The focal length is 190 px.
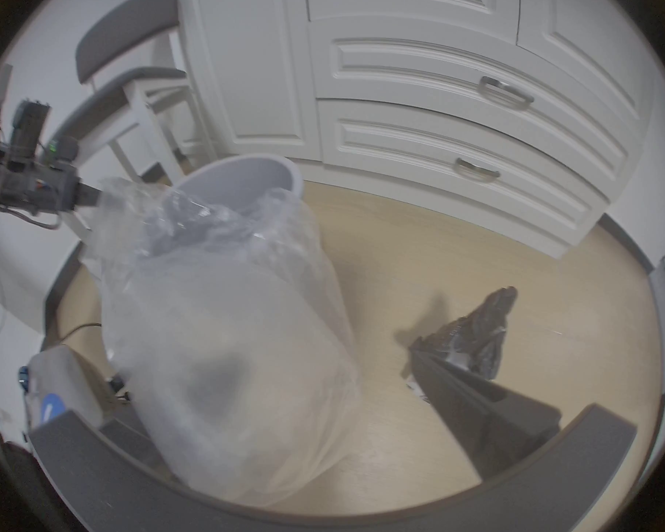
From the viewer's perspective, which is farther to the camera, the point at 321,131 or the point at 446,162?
the point at 321,131

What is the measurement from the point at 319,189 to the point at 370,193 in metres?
0.157

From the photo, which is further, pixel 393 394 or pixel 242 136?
pixel 242 136

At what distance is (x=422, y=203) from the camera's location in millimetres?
492

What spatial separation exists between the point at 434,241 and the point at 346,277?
243 millimetres

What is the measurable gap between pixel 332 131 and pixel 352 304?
0.421 m

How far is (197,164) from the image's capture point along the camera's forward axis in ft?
2.443

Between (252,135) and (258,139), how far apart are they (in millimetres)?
27

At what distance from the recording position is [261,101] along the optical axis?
0.401 meters

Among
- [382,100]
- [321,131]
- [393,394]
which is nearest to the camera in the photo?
[393,394]

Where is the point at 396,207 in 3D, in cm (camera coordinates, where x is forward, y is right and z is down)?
(50.9, 18.0, -16.3)

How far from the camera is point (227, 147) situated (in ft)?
1.910

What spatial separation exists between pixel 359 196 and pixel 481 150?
0.341m

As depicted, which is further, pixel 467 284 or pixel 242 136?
pixel 242 136

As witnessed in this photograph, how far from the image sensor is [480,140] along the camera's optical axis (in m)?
0.288

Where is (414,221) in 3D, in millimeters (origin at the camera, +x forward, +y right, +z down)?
(478, 218, -117)

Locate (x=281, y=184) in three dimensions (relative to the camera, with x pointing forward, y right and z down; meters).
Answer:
(0.232, -0.067, -0.107)

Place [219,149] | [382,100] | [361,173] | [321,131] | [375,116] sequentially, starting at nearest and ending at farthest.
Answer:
[382,100] < [375,116] < [321,131] < [361,173] < [219,149]

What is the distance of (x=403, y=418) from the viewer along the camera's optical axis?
0.808 ft

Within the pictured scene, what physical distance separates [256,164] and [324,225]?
26.6 centimetres

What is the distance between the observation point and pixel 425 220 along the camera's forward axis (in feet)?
1.569

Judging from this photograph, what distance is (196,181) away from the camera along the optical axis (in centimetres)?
23.5

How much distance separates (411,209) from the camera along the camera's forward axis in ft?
1.651
